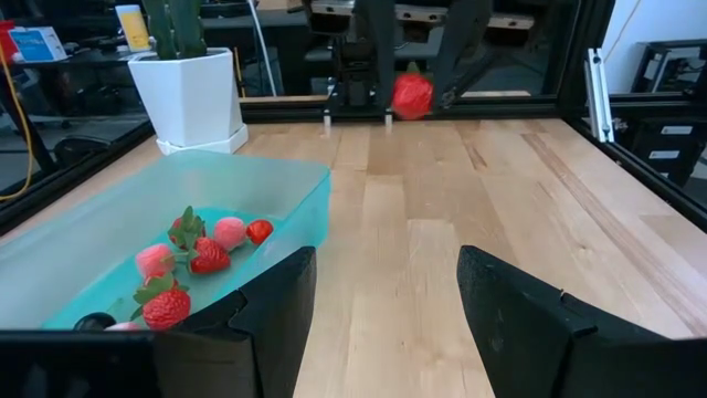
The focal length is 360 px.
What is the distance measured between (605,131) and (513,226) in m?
0.309

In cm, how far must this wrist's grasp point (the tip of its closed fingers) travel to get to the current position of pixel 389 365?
15.7

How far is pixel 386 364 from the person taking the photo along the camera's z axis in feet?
0.783

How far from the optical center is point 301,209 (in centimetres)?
28.5

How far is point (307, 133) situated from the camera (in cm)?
61.1

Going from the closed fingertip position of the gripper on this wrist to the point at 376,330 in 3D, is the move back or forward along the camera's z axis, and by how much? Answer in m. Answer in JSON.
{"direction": "forward", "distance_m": 0.153}

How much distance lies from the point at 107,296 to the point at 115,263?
0.043 metres

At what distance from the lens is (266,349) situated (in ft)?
0.211

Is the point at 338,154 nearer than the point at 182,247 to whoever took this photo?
No

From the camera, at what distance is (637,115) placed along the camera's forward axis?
61.7 centimetres

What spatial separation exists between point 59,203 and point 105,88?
3.631 metres

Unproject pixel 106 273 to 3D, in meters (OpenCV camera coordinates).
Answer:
(-0.229, 0.065, 0.324)

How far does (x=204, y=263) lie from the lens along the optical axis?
30.3cm

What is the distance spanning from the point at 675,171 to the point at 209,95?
2.667 feet

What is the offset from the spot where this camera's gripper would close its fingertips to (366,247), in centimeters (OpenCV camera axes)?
(-0.1, 2.4, 23.6)

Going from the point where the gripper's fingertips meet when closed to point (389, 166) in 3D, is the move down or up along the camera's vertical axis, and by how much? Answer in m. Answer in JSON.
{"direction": "up", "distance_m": 0.069}

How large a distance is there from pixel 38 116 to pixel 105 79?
65.8 centimetres

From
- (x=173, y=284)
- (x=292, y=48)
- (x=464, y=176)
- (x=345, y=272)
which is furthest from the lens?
(x=292, y=48)

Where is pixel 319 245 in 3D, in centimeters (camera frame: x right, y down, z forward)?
(-3.6, 4.2, 35.0)

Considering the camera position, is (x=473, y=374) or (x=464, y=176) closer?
(x=473, y=374)

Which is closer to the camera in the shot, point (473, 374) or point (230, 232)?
point (473, 374)

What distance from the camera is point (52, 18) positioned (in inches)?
115.59

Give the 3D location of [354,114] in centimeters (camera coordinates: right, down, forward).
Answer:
(-0.5, -15.7, 63.9)

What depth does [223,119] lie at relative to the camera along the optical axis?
52.3 cm

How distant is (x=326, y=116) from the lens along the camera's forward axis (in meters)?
0.637

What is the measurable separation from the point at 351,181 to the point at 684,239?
0.347 meters

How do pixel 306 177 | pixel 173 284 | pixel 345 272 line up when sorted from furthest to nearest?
pixel 306 177
pixel 345 272
pixel 173 284
